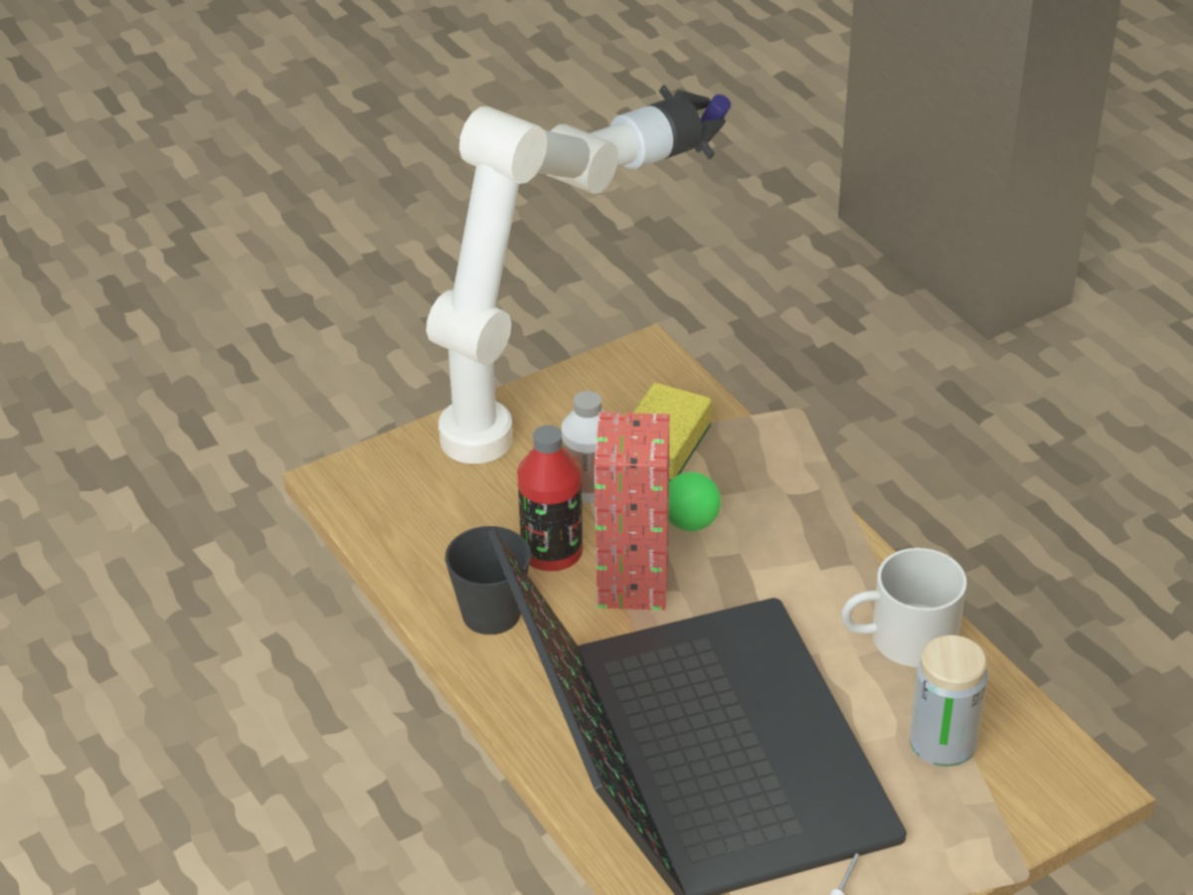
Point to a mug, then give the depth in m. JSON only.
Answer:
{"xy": [915, 589], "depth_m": 2.280}

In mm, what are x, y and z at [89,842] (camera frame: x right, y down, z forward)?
(-687, 536, 2994)

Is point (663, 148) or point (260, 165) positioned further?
point (260, 165)

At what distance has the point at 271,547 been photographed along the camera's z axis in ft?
11.22

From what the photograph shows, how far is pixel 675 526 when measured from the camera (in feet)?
7.78

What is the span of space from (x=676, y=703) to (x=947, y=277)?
1792mm

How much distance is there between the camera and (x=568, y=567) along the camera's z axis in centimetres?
234.7

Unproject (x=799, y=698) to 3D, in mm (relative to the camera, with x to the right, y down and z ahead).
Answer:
(201, 249, 2187)

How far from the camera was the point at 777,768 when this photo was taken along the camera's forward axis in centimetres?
212.1

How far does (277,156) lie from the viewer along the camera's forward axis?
4227 millimetres

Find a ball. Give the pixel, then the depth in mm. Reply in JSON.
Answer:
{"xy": [693, 501], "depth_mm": 2343}

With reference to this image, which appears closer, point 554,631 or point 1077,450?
point 554,631

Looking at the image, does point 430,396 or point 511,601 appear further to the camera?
point 430,396

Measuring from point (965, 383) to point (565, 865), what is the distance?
119.5 centimetres

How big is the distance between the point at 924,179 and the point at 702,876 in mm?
1987

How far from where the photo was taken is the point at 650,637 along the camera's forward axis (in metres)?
2.25

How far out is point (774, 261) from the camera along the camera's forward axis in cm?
395.6

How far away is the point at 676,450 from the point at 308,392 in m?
1.40

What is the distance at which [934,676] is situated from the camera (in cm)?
205.9
